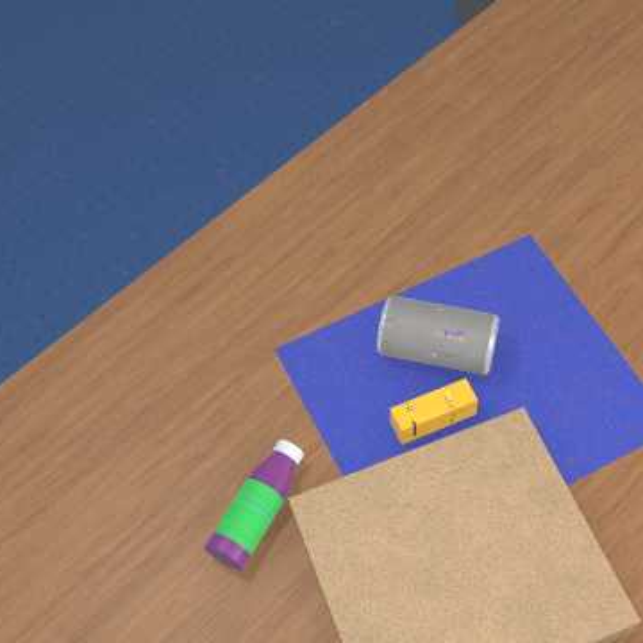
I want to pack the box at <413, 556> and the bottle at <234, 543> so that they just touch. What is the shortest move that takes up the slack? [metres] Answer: 0.006 m.
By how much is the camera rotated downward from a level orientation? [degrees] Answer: 57 degrees.
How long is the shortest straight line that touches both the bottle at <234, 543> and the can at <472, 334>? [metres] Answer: 0.139 m.
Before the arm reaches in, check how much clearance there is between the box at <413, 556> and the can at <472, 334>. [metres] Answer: 0.054 m.
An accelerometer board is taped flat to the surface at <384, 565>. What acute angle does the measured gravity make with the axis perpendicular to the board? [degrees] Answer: 0 degrees.
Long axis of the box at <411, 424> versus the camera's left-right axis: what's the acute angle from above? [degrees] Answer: 21 degrees.
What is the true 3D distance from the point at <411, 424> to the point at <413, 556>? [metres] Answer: 0.138 m.
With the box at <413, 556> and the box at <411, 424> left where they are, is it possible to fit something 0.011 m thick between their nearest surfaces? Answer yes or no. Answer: Yes.
